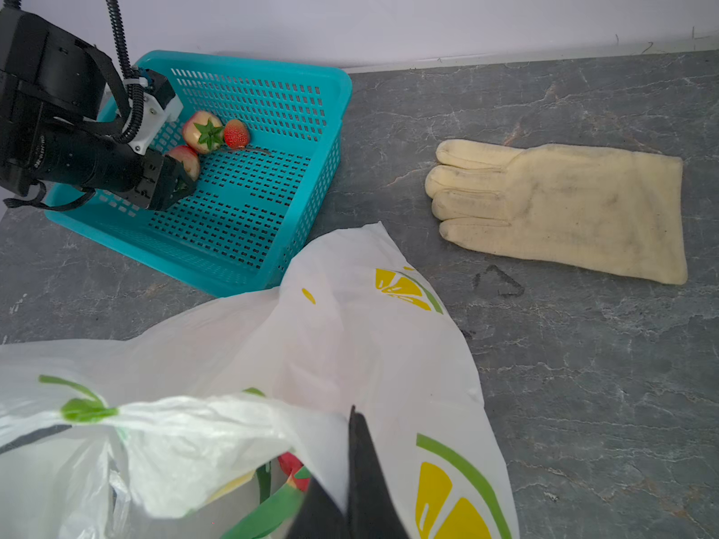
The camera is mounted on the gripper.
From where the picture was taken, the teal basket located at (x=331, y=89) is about 339 millimeters away.
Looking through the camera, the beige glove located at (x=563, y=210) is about 334 millimeters away.
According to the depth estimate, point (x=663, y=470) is 266 millimeters from the camera.
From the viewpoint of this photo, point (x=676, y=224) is 309 millimeters away.
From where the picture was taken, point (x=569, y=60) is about 397 millimeters away.
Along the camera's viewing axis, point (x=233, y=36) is 467 millimeters out.
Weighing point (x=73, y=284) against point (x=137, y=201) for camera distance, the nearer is point (x=137, y=201).
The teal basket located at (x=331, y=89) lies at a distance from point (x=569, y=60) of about 314 millimeters.
